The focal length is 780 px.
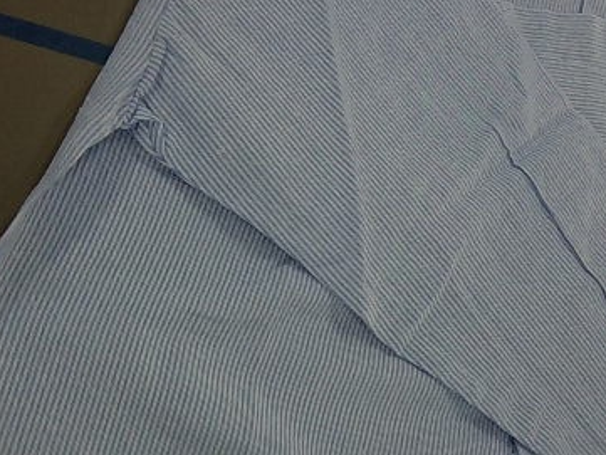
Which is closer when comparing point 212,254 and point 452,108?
point 212,254

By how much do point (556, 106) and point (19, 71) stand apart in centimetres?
28.0

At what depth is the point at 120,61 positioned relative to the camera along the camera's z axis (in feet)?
1.160

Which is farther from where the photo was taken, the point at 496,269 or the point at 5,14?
the point at 496,269

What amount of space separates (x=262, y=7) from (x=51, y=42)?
102mm

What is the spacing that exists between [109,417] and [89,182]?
100 mm

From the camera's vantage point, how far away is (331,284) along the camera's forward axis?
0.364 metres

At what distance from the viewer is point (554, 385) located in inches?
15.52

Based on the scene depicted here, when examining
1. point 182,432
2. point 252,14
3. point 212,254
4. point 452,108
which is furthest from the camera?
point 452,108

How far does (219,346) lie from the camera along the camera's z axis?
34.0 cm

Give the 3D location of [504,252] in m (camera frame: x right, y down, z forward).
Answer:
(0.103, 0.013, 0.401)

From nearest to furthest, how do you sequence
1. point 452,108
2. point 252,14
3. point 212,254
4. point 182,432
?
point 182,432, point 212,254, point 252,14, point 452,108

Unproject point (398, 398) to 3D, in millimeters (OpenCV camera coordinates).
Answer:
(45, 80, 364)

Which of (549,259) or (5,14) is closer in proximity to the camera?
(5,14)

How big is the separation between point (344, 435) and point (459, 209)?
12.8cm

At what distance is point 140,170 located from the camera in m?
0.347

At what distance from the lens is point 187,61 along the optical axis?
1.186ft

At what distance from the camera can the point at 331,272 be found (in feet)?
1.198

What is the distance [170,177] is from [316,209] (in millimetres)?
69

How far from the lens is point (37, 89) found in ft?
1.115

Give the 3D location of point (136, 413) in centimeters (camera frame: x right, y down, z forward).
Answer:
(-6.9, 7.7, 32.2)

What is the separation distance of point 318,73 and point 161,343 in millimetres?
152

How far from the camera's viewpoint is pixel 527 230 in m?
0.409
